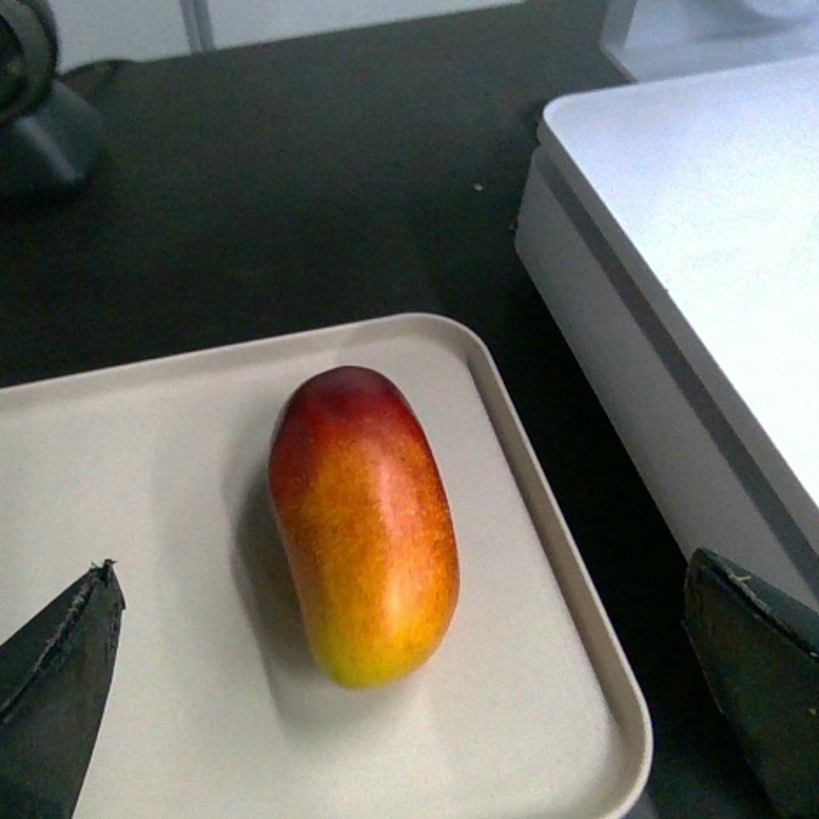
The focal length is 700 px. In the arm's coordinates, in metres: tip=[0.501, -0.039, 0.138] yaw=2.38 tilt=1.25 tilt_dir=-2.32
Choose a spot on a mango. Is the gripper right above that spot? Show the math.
Mango: at (365, 525)
Where the gripper would land: (398, 812)
Offset right in the picture: about -0.005 m
Offset up in the picture: about 0.068 m
Picture right, in the arm's axes = (cos(yaw), sin(yaw)) = (cos(2.38), sin(2.38)) = (-0.724, 0.690)
Picture up, in the arm's axes = (-sin(yaw), cos(yaw)) = (-0.690, -0.724)
Move = offset right * picture right + offset up * picture up = -0.005 * (-0.724, 0.690) + 0.068 * (-0.690, -0.724) = (-0.043, -0.053) m
New position = tip + move = (0.501, -0.039) + (-0.043, -0.053) = (0.458, -0.092) m
Distance to move = sqrt((-0.043)^2 + (-0.053)^2) = 0.068 m
Lined up (within 0.02 m)? 0.068 >= 0.02, so no
